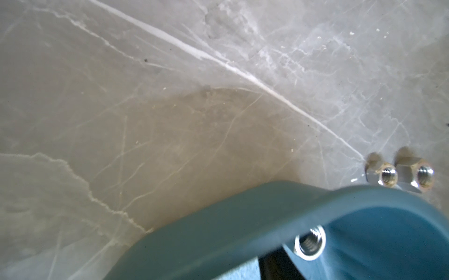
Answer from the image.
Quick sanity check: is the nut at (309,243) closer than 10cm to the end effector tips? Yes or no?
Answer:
yes
